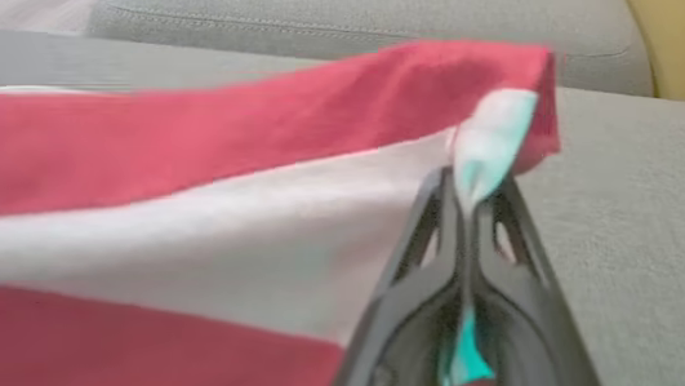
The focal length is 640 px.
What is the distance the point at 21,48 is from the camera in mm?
446

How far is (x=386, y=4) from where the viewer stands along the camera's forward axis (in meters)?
0.591

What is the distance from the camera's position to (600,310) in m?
0.243

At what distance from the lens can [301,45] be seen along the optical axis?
0.596 m

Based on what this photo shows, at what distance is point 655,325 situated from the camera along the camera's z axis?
236 mm

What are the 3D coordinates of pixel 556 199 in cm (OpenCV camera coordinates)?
(10.3, 0.4, 29.7)

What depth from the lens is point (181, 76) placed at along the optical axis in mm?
398

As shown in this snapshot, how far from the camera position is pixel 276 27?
0.592m

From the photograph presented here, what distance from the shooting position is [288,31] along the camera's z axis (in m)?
0.590

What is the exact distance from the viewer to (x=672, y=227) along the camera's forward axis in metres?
0.283
